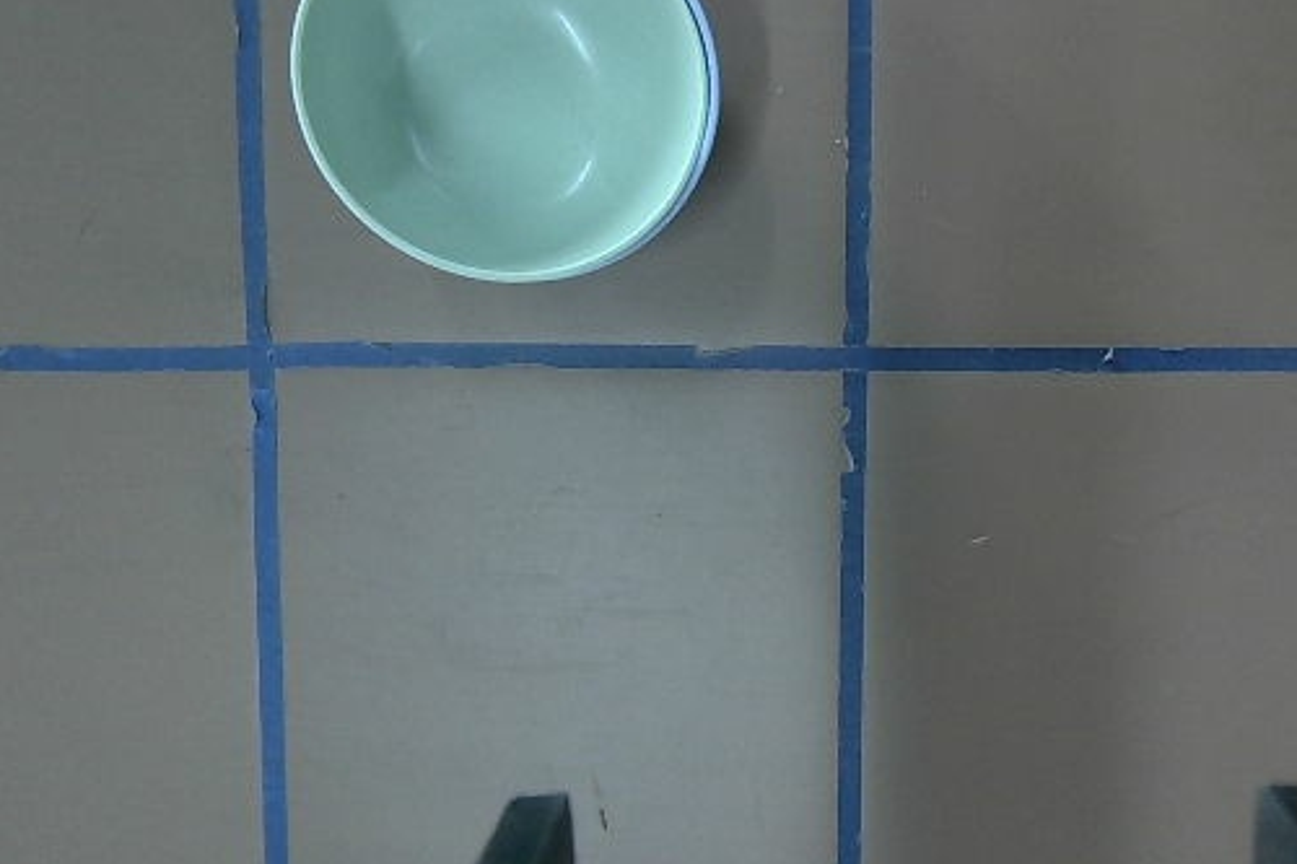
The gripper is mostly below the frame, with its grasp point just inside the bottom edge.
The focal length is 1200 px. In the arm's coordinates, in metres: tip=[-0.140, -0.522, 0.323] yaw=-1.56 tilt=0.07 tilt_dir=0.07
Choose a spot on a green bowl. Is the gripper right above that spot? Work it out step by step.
Green bowl: pixel (486, 81)
Spot straight below the gripper: (854, 498)
Offset right in the image: about -0.138 m
Offset up in the image: about 0.167 m
Image right, in the arm's axes = (cos(yaw), sin(yaw)) = (cos(-1.56), sin(-1.56)) = (0.011, -1.000)
Image up, in the arm's axes = (-sin(yaw), cos(yaw)) = (1.000, 0.011)
Move = offset right * image right + offset up * image up = -0.138 * (0.011, -1.000) + 0.167 * (1.000, 0.011) = (0.165, 0.140) m
Goal = tip + move = (-0.140, -0.522) + (0.165, 0.140) = (0.025, -0.382) m
Length of the move = sqrt(0.165^2 + 0.140^2) = 0.216 m
Lined up (within 0.02 m)? 0.216 >= 0.02, so no
